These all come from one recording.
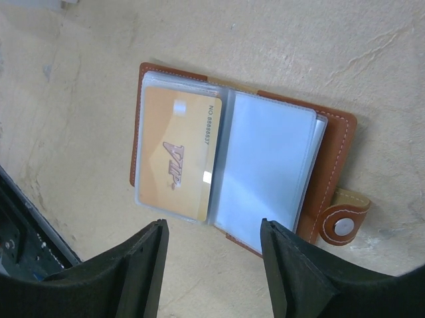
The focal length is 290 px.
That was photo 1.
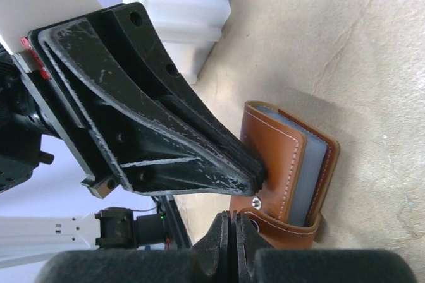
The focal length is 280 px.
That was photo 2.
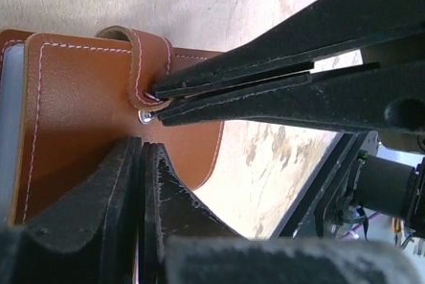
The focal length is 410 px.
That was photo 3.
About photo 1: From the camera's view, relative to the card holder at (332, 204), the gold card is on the left.
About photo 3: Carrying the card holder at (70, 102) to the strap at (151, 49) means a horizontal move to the right in the frame.
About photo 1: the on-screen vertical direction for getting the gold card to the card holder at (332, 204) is down
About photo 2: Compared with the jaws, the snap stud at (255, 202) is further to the right in the image.
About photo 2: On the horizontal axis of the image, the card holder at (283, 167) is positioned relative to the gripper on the right.
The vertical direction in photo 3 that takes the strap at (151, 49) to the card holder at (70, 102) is down.
